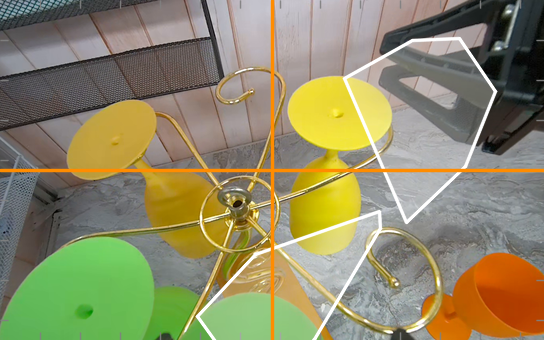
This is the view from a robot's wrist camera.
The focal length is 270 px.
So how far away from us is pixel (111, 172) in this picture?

It's 20.2 cm away.

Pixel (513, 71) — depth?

Roughly 14.1 cm from the viewpoint.

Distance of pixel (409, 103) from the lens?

It's 20.5 cm away.

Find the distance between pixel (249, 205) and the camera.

Looks like 18.2 cm.

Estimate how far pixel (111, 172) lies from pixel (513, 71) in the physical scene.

25.9 cm

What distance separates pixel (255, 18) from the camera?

47.4 cm, roughly.

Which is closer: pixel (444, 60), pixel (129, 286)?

Pixel (129, 286), it seems.

